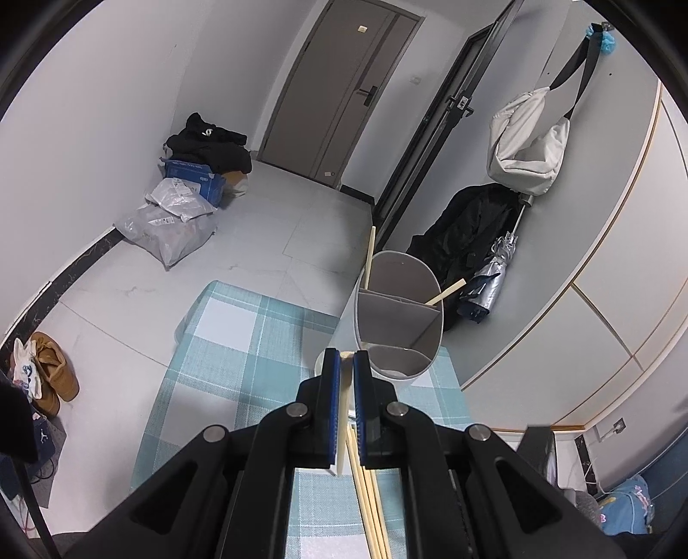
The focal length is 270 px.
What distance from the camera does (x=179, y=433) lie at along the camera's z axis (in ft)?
0.66

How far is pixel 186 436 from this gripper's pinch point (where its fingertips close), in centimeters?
20.5

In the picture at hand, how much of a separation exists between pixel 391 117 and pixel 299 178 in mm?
1057

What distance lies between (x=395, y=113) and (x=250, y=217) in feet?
5.50

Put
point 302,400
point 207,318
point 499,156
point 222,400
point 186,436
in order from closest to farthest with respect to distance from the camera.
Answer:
point 302,400
point 186,436
point 222,400
point 207,318
point 499,156

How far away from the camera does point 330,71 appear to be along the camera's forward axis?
1763 mm

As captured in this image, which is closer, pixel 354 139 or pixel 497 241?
pixel 497 241

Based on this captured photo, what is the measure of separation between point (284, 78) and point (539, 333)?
8.570ft

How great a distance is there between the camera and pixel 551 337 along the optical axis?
18.06 inches

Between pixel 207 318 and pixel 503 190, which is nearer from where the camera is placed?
pixel 207 318

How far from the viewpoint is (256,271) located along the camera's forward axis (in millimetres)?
1115

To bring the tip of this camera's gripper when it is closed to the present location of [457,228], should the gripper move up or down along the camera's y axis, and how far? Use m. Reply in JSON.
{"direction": "up", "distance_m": 0.182}

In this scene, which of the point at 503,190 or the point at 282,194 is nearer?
the point at 503,190

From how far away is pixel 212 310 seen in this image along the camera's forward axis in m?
0.34

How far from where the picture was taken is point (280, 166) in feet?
7.79

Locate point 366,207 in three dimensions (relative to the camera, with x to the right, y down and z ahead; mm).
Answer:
(217, -812, 2425)

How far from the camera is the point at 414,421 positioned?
0.07m

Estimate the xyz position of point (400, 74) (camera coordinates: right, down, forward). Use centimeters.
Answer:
(51.2, -197.6, 173.9)

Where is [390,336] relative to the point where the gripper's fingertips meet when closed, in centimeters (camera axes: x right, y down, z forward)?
(5.6, 1.6, 17.8)

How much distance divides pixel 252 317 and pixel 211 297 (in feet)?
0.23

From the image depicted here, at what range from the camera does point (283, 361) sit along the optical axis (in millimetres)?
334

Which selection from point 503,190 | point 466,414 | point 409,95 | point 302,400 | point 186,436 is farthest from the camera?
point 409,95

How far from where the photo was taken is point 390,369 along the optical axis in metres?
0.27

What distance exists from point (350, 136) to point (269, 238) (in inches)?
59.06

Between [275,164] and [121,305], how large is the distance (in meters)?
2.15

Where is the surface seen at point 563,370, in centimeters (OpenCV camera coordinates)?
(60.7, 21.3, 51.6)

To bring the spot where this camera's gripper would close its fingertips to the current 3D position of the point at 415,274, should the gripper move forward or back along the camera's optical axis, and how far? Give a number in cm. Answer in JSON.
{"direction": "forward", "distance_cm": 17.2}
